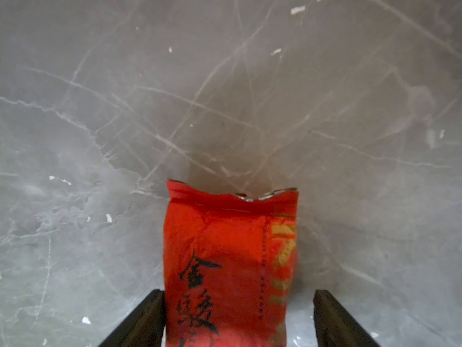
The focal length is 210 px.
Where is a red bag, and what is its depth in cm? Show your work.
Pixel: (231, 236)
Edges: (164, 272), (292, 276)
Apparent size = √((292 − 164)² + (276 − 272)²) = 128 px
Physical size ≈ 5.3 cm
Distance = focal length × physical size / apparent size = 210 × 5.3 / 128 = 8.7 cm
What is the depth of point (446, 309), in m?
0.102
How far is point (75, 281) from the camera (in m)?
0.115
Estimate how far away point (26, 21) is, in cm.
9.8
